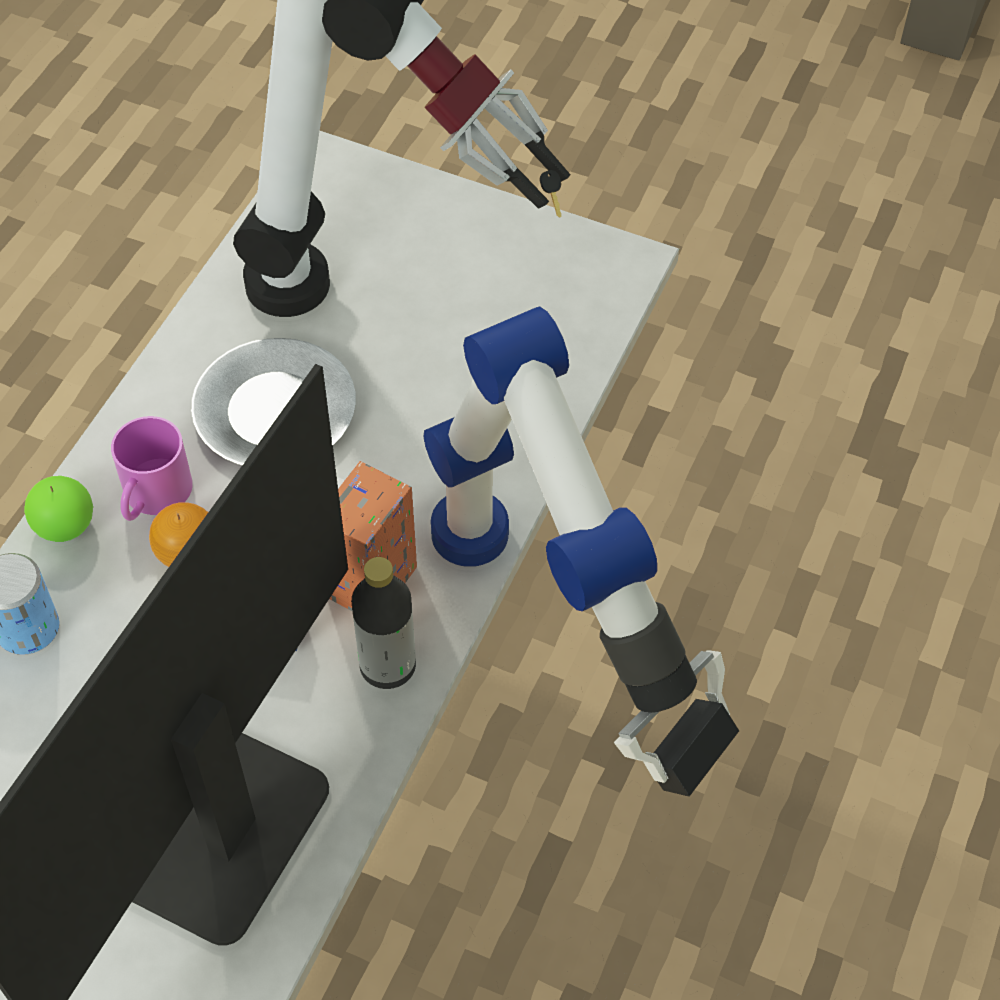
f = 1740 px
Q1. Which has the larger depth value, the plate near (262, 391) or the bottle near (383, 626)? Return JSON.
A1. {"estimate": "plate"}

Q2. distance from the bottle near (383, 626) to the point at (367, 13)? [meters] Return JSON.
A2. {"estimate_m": 0.65}

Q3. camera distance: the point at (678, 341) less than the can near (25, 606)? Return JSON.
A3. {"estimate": false}

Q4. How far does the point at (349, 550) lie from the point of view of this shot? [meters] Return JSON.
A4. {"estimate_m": 1.92}

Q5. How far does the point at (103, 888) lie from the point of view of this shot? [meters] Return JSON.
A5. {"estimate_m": 1.63}

